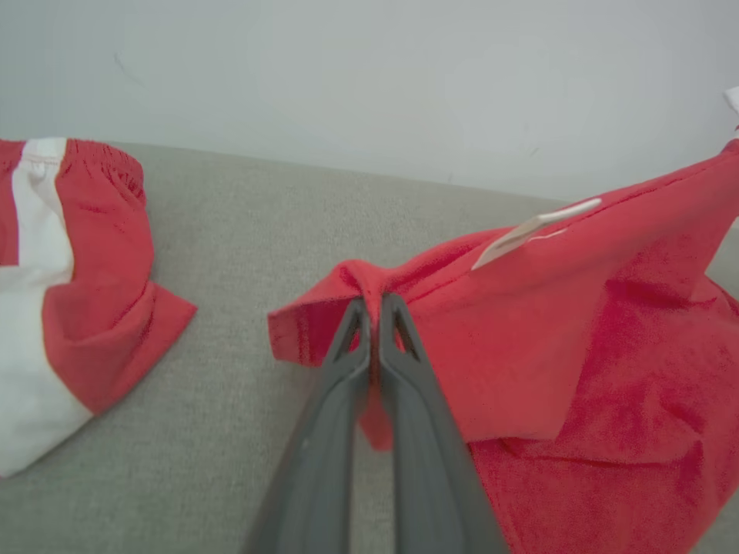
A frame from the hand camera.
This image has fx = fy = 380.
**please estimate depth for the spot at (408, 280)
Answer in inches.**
~4.7 inches

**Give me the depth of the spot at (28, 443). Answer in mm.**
~136 millimetres

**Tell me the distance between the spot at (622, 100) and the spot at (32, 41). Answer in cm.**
~76.1 centimetres

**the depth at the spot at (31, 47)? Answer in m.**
~0.409 metres

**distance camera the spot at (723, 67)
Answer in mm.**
~492 millimetres

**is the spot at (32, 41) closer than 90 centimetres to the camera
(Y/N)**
Y

